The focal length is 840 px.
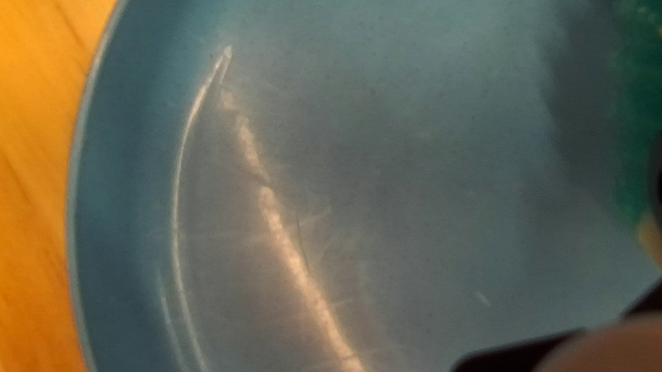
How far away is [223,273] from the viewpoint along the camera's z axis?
0.747 ft

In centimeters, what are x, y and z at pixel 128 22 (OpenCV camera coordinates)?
(-4.7, -3.8, 20.0)

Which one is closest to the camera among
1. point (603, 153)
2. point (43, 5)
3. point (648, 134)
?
point (648, 134)

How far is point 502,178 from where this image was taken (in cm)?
20.8

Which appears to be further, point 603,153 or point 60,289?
point 60,289

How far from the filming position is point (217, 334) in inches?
9.13

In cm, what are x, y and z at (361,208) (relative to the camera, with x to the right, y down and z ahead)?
(0.8, 0.6, 21.7)

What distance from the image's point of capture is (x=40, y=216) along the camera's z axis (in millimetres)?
237

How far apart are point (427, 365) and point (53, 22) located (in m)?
0.132

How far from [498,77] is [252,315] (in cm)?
9.1

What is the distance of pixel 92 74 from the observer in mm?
203

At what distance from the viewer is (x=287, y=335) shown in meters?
0.228

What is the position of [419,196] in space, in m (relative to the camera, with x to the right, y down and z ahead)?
(0.023, 0.003, 0.213)

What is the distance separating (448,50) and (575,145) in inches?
1.55

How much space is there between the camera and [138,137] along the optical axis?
0.714 feet

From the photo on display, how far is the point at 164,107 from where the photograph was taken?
217mm

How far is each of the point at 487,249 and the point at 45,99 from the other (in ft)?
0.402

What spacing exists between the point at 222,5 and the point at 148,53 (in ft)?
0.070

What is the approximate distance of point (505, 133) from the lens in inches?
8.07

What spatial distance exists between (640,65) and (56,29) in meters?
0.149

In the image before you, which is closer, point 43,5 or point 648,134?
point 648,134

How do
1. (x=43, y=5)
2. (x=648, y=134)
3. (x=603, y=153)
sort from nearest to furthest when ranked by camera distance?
1. (x=648, y=134)
2. (x=603, y=153)
3. (x=43, y=5)

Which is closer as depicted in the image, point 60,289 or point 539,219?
point 539,219
